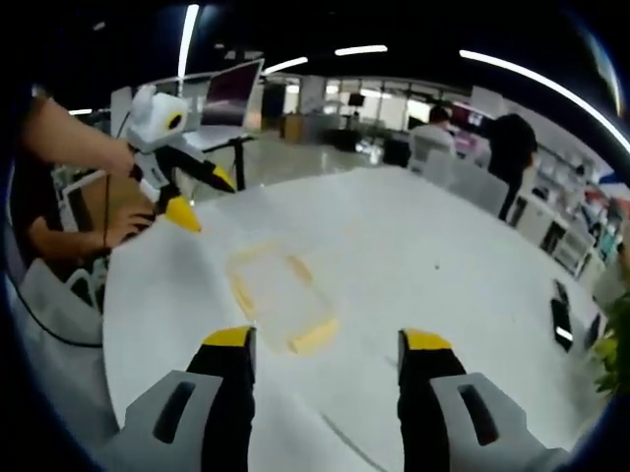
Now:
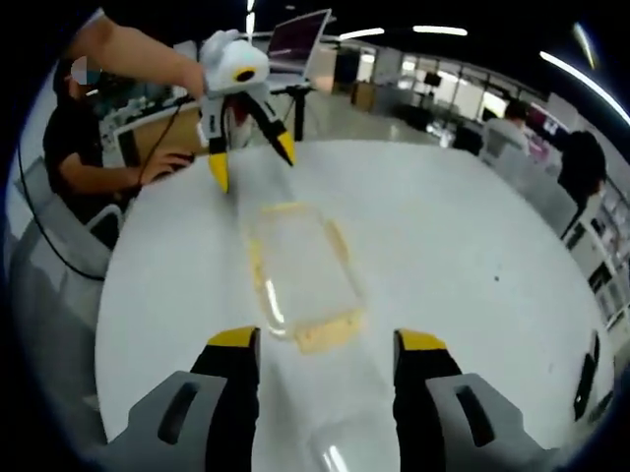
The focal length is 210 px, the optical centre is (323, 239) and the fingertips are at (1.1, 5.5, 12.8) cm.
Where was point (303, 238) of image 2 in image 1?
[272, 272]
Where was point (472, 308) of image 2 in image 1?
[426, 296]
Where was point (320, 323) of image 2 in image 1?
[303, 334]
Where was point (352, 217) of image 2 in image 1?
[309, 246]
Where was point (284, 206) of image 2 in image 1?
[248, 249]
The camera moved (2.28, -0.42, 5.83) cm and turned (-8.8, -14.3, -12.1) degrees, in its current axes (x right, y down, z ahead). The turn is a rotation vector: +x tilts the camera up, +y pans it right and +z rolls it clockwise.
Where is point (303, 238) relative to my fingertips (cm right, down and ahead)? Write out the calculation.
Match in image 1: (272, 272)
Lens distortion: too large to triangulate
Estimated depth ≈ 26.8 cm
Right of the camera = (x - centre x) * depth / focal length = (303 - 323) * 26.8 / 210 = -2.6 cm
Down from the camera = (y - centre y) * depth / focal length = (238 - 239) * 26.8 / 210 = -0.1 cm
From the fingertips = (right, down, depth) - fingertips = (-2.6, -0.1, 26.8) - (1.1, 5.5, 12.8) = (-3.7, -5.6, 14.0) cm
Between the fingers? no
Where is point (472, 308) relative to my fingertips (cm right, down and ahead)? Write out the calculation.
Match in image 1: (426, 296)
Lens distortion: too large to triangulate
Estimated depth ≈ 21.1 cm
Right of the camera ≈ 19.2 cm
Down from the camera ≈ 9.0 cm
From the fingertips = (right, down, depth) - fingertips = (19.2, 9.0, 21.1) - (1.1, 5.5, 12.8) = (18.1, 3.5, 8.3) cm
Between the fingers? no
